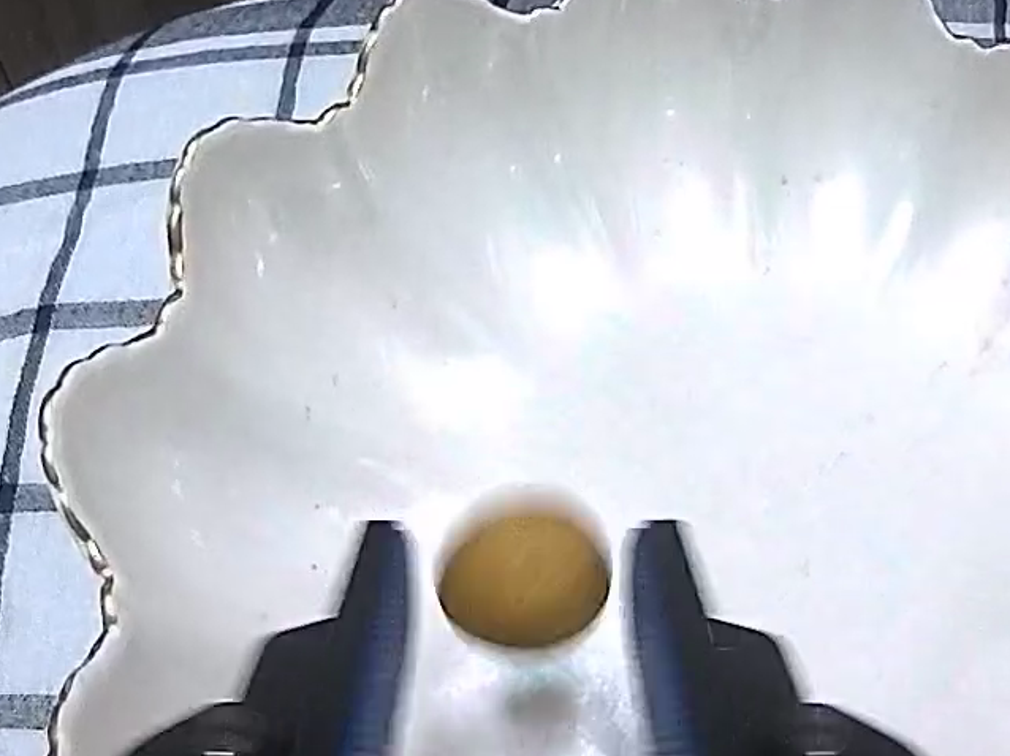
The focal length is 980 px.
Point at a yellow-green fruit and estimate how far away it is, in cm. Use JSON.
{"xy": [526, 579], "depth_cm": 10.9}
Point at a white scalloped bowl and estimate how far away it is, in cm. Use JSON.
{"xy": [860, 293], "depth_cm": 24.4}
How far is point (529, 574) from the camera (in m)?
0.109
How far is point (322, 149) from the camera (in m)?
0.205
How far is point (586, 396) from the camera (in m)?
0.230
